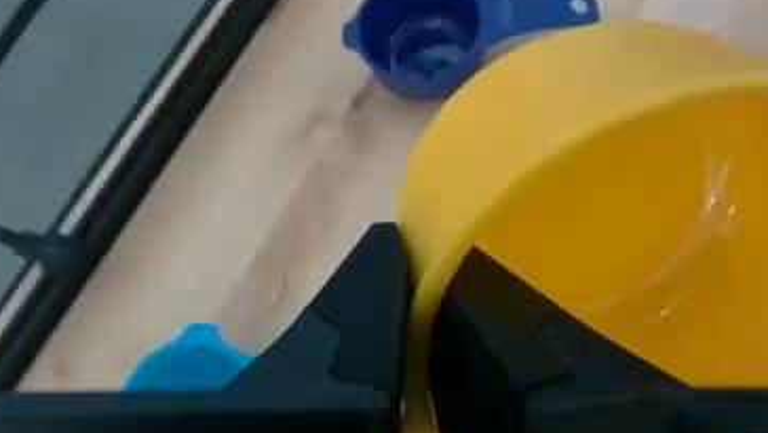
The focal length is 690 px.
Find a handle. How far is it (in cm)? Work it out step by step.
Position in the image: (524, 5)
Edges: (480, 11), (598, 11)
Span in pixels = 598 − 480 = 118 px
True span ≈ 6.9 cm
Distance = focal length × true span / span in pixels = 690 × 6.9 / 118 = 40.3 cm
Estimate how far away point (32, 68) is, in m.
1.767
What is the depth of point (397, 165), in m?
0.427
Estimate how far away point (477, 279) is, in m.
0.084
